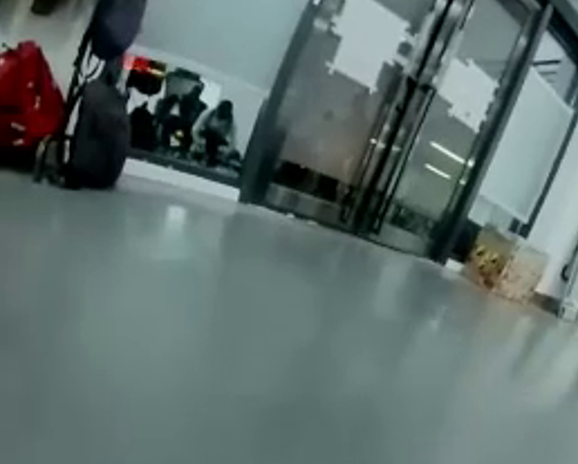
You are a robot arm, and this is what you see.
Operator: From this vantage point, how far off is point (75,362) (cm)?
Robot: 38.4
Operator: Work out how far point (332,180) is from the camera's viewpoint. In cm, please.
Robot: 235.1
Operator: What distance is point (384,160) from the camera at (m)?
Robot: 2.376
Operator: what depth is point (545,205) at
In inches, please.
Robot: 109.6
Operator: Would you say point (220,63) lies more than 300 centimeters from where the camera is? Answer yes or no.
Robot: No
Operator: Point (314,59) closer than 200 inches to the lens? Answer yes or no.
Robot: Yes
